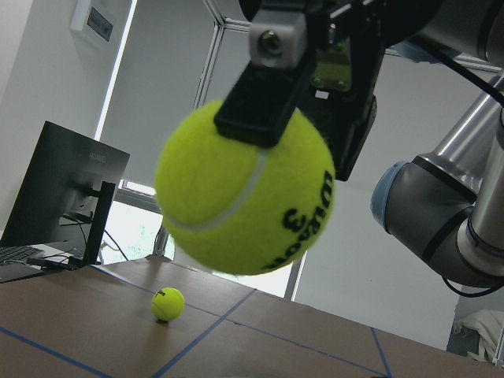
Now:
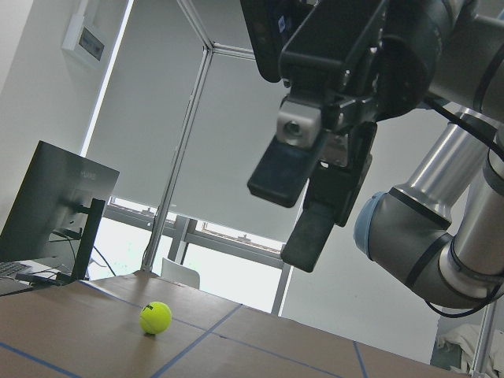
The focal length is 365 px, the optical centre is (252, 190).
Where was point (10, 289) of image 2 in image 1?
[21, 274]
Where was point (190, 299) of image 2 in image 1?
[203, 284]
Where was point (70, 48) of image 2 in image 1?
[78, 28]
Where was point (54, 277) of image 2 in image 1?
[66, 261]
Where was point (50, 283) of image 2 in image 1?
[62, 268]
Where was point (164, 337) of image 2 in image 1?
[177, 324]
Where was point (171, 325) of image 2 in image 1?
[184, 311]
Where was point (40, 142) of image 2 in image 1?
[46, 122]
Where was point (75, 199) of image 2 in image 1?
[85, 182]
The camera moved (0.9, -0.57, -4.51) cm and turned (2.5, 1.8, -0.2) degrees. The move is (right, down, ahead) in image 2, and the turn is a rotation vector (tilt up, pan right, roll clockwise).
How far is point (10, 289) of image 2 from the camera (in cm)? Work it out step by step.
Same point in image 1: (21, 274)
Lens distortion: small
Without the rotation = (21, 274) rotated by (-2.5, -1.8, 0.2) degrees = (2, 292)
Disparity in x = 2 - 10 = -8 px, too small to triangulate
Depth ~ 92.4 cm
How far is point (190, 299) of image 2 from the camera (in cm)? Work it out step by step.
Same point in image 1: (203, 284)
Lens distortion: small
Without the rotation = (203, 284) rotated by (-2.5, -1.8, 0.2) degrees = (190, 301)
Disparity in y = 301 - 299 = 2 px, too small to triangulate
Depth ~ 117.0 cm
